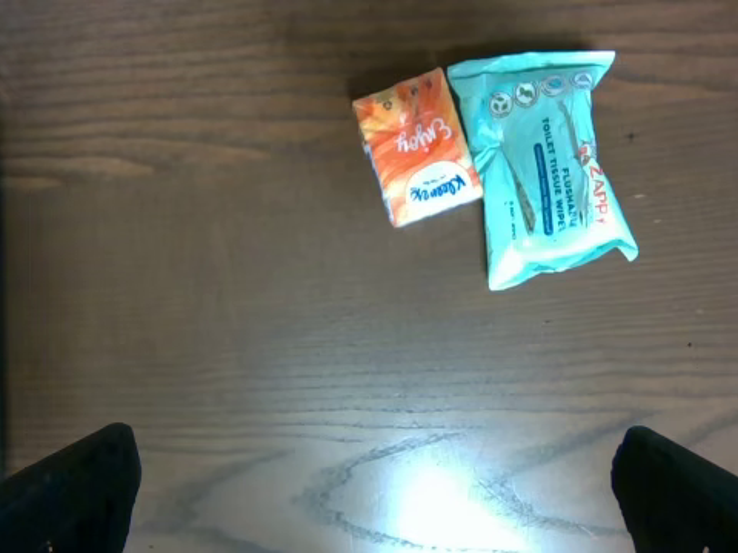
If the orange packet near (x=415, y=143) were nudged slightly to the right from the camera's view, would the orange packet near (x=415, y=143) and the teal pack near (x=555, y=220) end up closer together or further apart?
Closer together
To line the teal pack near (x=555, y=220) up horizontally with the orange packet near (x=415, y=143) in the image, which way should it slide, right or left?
Left
